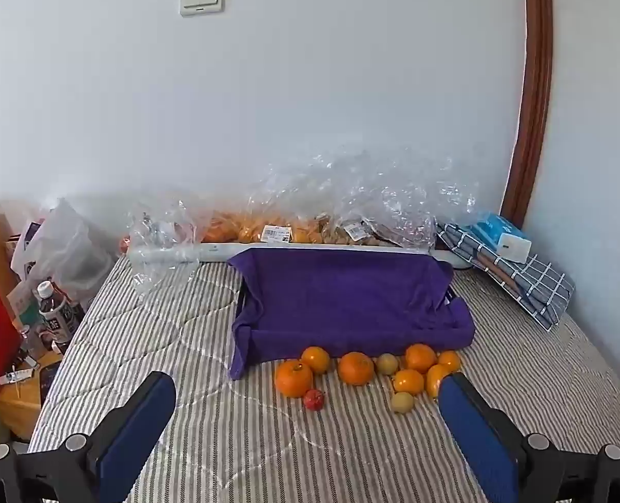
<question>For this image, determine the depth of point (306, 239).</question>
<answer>~23.7 in.</answer>
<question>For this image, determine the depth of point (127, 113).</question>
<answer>~21.4 in.</answer>
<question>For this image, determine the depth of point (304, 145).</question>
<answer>~25.2 in.</answer>
